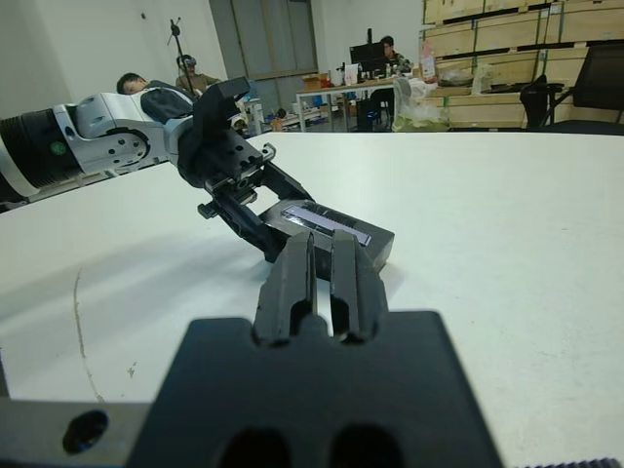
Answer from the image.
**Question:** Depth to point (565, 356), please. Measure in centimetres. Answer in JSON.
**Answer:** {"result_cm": 15.8}

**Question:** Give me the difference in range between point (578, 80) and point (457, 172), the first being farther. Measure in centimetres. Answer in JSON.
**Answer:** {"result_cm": 132.9}

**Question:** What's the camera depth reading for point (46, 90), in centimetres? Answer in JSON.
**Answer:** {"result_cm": 249.1}

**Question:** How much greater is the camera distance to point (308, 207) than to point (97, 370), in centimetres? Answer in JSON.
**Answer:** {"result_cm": 8.3}

